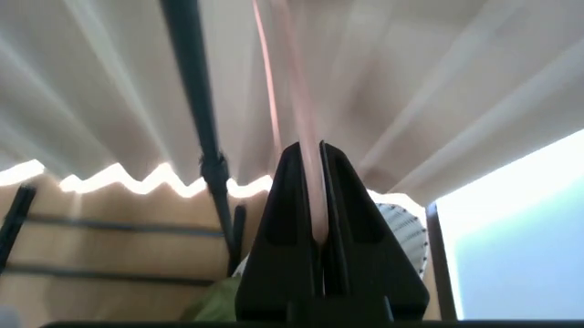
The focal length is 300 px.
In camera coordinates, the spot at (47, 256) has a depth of 95 cm.
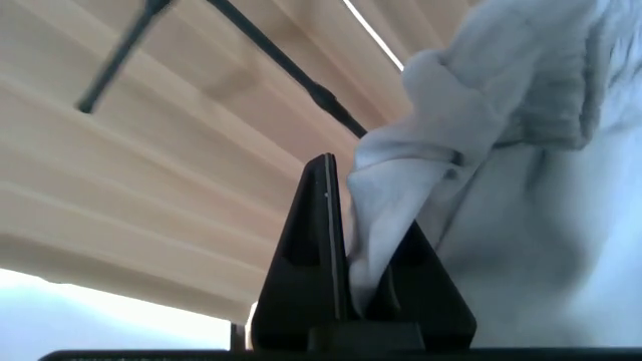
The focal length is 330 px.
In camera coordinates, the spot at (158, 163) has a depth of 97 cm.
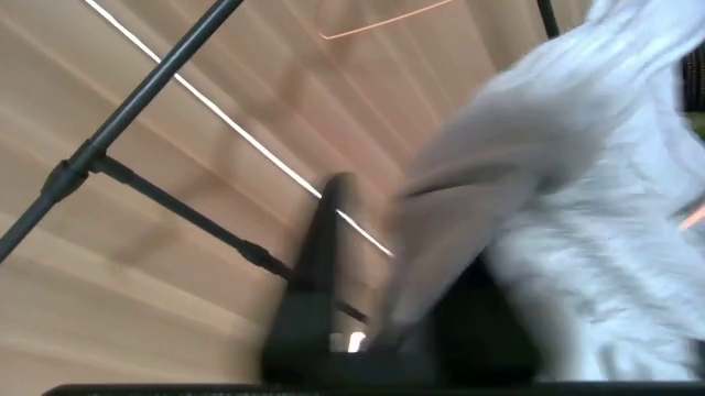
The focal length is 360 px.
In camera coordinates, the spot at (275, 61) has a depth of 78 cm.
